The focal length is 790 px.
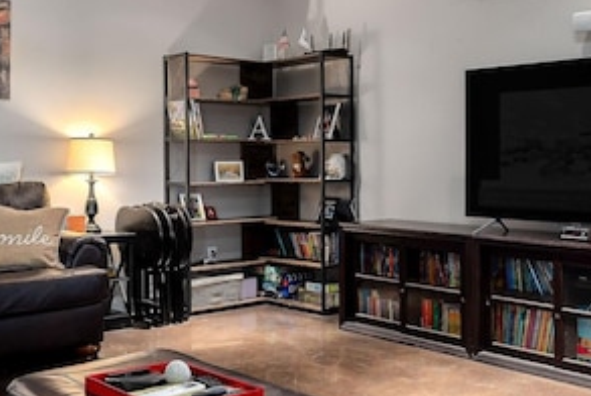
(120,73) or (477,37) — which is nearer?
(477,37)

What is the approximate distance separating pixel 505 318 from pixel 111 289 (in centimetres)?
231

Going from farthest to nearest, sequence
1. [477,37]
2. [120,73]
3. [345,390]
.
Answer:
[120,73] → [477,37] → [345,390]

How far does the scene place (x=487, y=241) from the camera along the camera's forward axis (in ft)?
13.5

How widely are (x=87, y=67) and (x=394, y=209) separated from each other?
2241mm

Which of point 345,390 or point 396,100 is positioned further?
point 396,100

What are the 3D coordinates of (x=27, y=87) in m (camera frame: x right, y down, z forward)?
(-1.66, -0.69, 5.15)

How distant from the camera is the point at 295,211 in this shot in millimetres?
6057

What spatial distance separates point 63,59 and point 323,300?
2.31 m

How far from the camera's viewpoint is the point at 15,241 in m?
4.39

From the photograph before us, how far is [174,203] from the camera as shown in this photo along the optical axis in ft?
19.0

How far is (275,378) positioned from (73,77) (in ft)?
8.42

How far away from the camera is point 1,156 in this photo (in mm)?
5065

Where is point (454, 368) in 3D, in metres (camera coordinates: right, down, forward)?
(0.82, 0.88, 4.05)

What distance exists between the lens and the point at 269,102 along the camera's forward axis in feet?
19.3

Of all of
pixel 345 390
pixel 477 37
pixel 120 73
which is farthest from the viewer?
pixel 120 73

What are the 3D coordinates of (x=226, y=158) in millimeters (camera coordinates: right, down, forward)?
(-501, -299, 6043)

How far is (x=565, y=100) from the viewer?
3935 mm

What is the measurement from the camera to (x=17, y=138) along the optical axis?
5.13 meters

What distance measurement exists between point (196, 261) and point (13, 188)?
145cm

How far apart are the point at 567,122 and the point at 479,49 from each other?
96 cm

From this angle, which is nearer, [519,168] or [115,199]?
[519,168]

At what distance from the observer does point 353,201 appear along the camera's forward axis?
5.60 m
